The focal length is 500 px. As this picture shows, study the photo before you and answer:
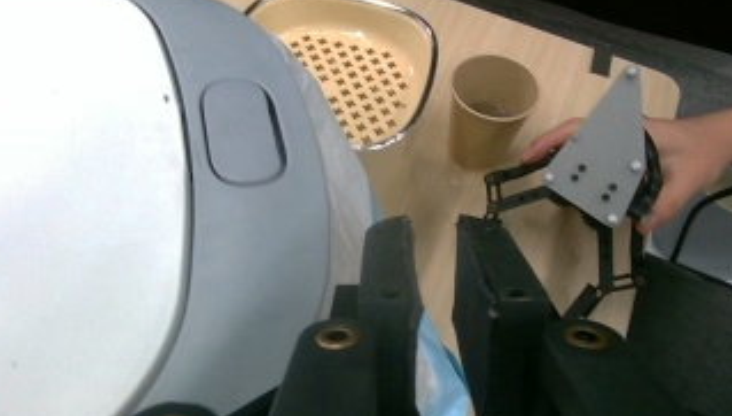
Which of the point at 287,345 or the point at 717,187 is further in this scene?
the point at 717,187

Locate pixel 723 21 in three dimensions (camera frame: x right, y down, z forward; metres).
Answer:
(0.981, -0.509, 1.334)

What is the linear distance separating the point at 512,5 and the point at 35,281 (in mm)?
1720

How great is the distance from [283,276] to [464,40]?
0.484 m

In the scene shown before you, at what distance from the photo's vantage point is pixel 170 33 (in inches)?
6.62

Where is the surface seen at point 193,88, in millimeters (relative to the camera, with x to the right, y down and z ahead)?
(-53, -37, 157)

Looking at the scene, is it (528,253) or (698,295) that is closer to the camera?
(528,253)

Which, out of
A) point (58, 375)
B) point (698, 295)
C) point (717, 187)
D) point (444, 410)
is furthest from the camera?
point (717, 187)

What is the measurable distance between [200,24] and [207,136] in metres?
0.051

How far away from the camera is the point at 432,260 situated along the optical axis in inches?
15.97

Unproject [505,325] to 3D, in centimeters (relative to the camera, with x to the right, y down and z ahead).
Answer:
(2.1, 1.8, 7.5)

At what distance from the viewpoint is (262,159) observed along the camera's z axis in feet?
0.482

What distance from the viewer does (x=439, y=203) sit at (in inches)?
17.14

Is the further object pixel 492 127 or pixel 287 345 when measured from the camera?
pixel 492 127

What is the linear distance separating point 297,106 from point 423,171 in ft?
0.985

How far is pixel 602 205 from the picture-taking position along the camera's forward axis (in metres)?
0.295

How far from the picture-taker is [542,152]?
1.151 feet

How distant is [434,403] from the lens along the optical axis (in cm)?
19.2

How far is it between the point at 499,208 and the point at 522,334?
31.4cm

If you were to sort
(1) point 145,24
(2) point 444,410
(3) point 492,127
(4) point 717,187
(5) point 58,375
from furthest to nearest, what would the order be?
(4) point 717,187, (3) point 492,127, (2) point 444,410, (1) point 145,24, (5) point 58,375

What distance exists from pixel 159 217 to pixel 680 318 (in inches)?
18.54

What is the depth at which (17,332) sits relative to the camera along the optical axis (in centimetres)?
11.5

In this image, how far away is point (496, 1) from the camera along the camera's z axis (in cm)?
162.3
